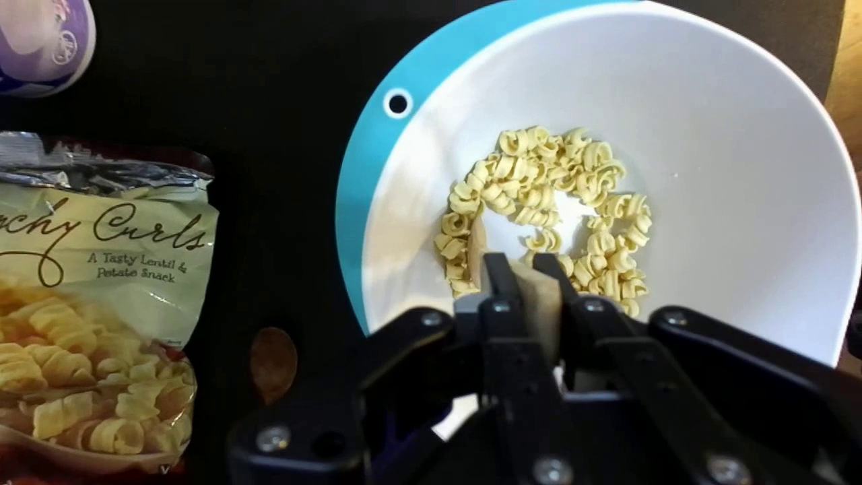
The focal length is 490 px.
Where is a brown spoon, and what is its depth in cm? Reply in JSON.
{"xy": [273, 364], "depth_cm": 43.8}
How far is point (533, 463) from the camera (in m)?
0.070
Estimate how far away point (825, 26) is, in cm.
43.2
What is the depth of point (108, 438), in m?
0.413
